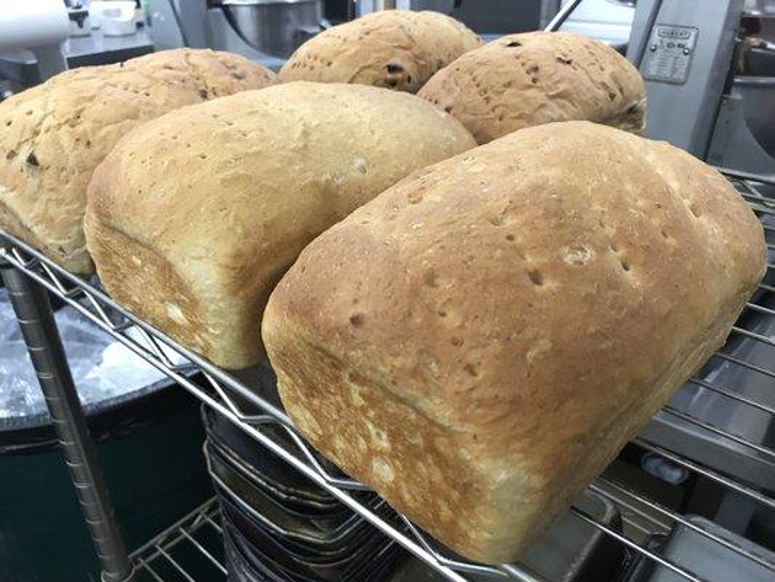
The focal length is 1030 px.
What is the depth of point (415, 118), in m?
0.54
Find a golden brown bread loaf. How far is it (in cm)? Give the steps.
Location: (508, 323)
Edge pixels: (311, 441), (735, 192)
Apparent size = √((735 − 311)² + (441 − 192)²) = 492 px
Actual size ≈ 21.0 cm
Distance from the camera = focal length × actual size / apparent size = 1030 × 21.0 / 492 = 44.0 cm
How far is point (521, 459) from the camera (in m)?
0.42
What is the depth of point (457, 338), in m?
0.42
